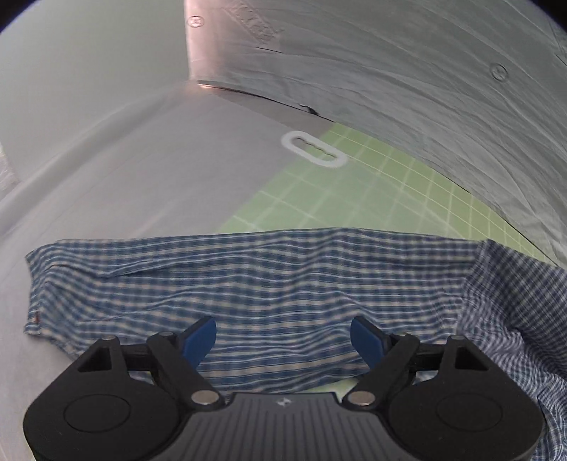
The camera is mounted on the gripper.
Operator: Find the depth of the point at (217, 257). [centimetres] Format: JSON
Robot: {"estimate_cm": 21.3}
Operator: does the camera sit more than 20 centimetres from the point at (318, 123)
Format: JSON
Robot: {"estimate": true}
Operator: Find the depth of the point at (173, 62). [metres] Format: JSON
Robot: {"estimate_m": 0.368}
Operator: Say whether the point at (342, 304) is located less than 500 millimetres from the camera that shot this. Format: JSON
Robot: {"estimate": true}
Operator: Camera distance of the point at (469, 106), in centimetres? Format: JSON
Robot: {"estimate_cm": 27.8}
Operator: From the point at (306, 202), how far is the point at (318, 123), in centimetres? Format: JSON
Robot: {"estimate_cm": 19.5}
